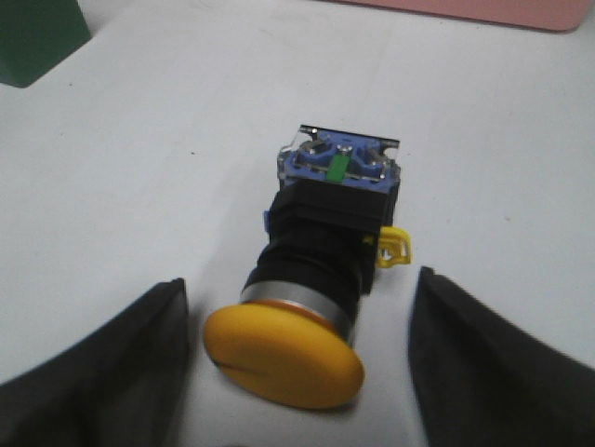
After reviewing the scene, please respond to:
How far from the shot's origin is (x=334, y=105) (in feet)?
0.661

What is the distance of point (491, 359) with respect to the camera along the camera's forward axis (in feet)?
0.257

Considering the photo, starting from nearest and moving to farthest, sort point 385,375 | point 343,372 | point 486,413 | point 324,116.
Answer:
1. point 486,413
2. point 343,372
3. point 385,375
4. point 324,116

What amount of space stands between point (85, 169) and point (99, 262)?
4.7 centimetres

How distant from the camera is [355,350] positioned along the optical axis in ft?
0.426

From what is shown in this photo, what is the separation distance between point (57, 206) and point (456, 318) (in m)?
0.144

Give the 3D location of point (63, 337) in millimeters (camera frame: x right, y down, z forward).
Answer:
(-69, 39, 135)

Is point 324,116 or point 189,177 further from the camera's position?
point 324,116

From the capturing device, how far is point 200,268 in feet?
0.488

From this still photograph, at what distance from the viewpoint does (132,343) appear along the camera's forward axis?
0.284 ft

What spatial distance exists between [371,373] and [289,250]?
4.2 centimetres

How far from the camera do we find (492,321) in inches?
3.41

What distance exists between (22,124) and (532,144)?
213mm

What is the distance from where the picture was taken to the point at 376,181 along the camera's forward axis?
0.435 ft

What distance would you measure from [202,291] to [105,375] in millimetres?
67

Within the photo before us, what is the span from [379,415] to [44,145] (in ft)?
0.542

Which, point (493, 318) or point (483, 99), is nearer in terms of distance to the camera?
point (493, 318)

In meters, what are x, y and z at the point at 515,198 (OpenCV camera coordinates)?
(0.077, -0.001, 0.163)

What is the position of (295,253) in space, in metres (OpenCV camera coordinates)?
(-0.001, 0.013, 0.116)

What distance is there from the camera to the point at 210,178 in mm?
176

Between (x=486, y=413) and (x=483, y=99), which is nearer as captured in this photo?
(x=486, y=413)

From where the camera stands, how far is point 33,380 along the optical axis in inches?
2.71

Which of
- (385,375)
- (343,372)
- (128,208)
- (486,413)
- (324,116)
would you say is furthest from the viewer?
(324,116)
